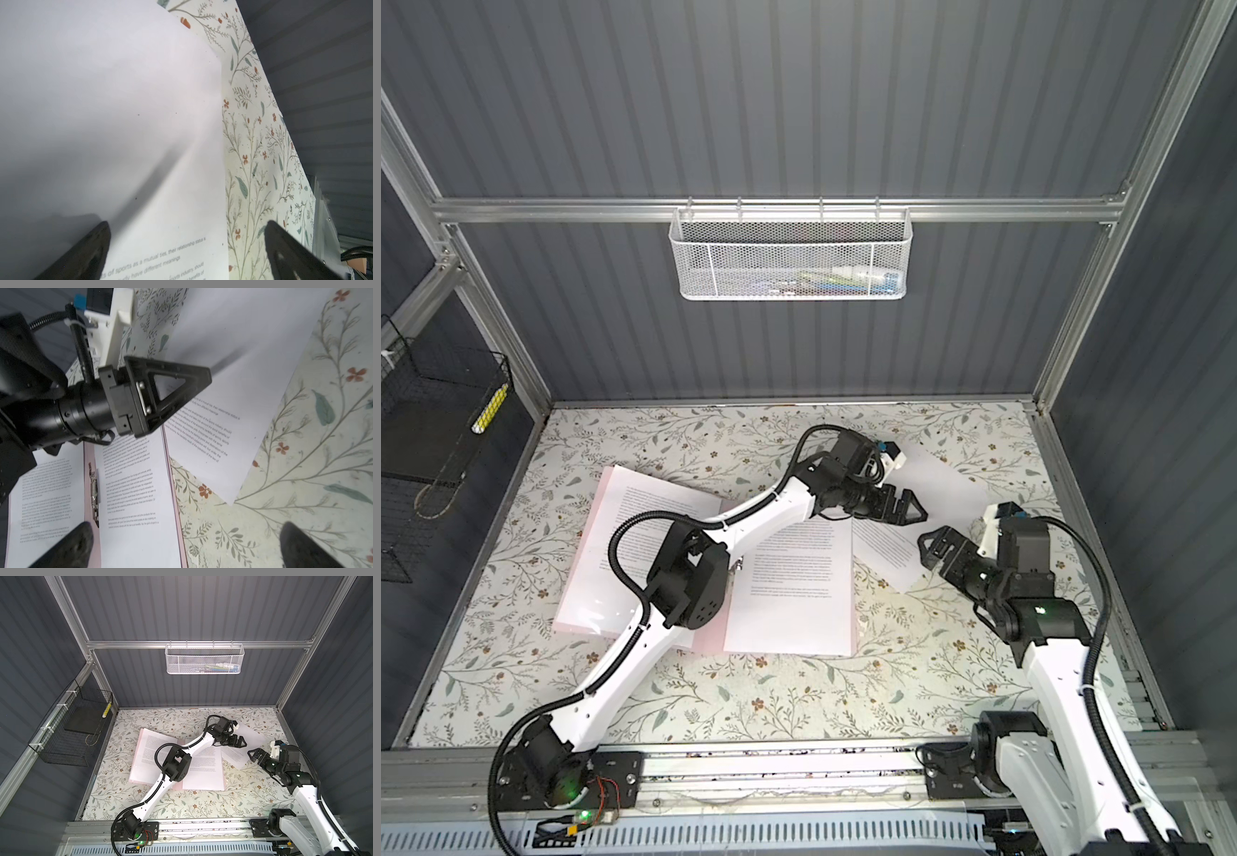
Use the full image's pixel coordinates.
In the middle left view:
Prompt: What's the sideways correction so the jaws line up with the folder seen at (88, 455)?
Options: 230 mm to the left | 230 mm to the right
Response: 230 mm to the left

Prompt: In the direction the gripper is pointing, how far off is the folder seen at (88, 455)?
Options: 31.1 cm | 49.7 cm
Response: 31.1 cm

